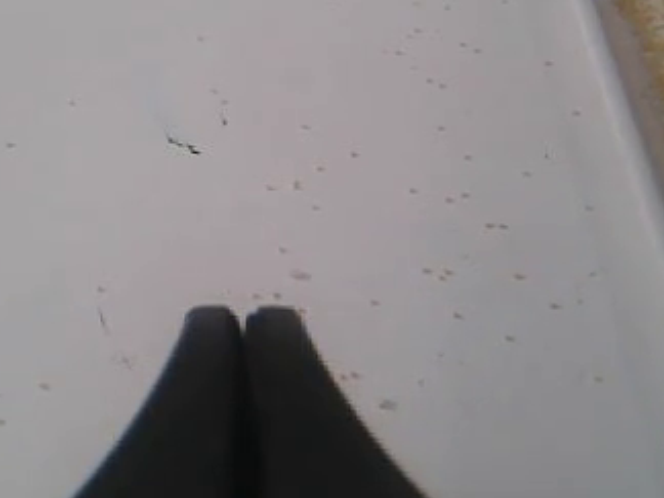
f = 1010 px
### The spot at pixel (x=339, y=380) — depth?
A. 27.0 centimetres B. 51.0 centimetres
A

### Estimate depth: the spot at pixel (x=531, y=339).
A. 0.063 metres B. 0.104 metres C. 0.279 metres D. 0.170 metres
C

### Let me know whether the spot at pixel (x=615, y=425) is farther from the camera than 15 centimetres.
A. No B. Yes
B

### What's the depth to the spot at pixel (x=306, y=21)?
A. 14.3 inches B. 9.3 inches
A

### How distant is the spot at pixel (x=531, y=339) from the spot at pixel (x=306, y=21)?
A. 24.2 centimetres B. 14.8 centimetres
B

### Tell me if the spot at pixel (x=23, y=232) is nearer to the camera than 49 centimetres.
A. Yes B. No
A

